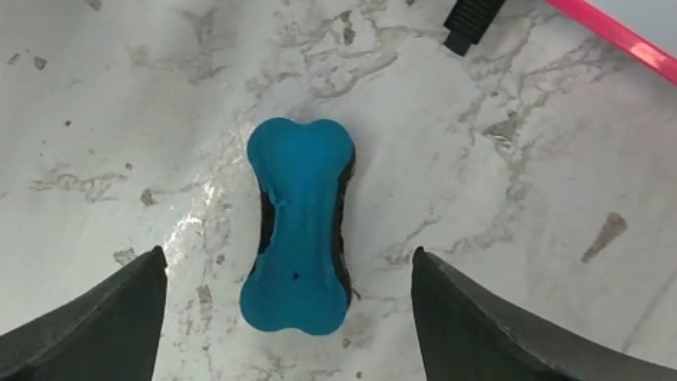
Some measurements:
### Determine the left-right offset of the blue eraser at [295, 287] from the fingertips. (in m)
Estimate: 0.002 metres right.

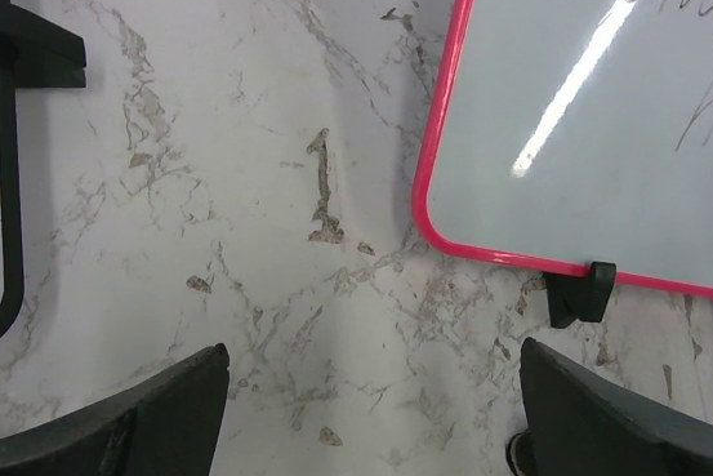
### Determine the left-right offset of the whiteboard at [607, 118] from the fingertips. (in m)
Estimate: 0.109 metres right.

